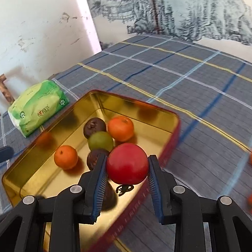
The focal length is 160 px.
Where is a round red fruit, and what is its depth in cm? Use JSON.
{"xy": [127, 167], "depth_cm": 10.4}
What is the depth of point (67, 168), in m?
0.22
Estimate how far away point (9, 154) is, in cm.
16.6
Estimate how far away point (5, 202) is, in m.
0.19
